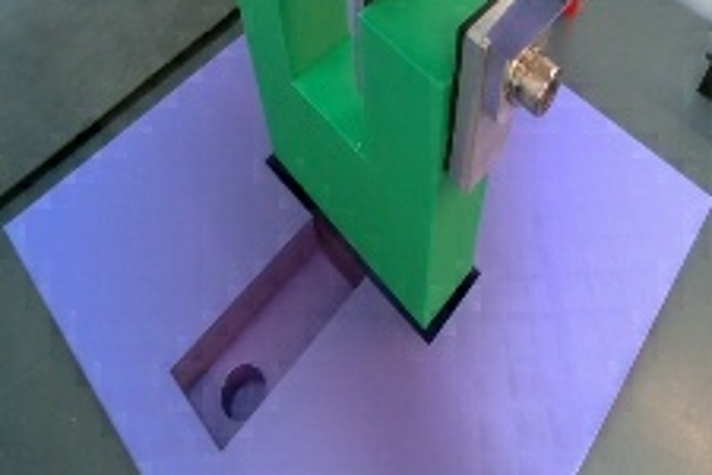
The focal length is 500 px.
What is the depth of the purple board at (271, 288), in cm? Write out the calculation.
Actual size ≈ 24.1 cm
Opposite edges: (62, 184), (585, 446)
Size in pixels = √((585 - 62)² + (446 - 184)²) = 585 px
Distance = focal length × actual size / size in pixels = 500 × 24.1 / 585 = 20.6 cm
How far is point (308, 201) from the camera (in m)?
0.228
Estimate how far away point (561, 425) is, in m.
0.182
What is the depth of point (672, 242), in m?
0.216
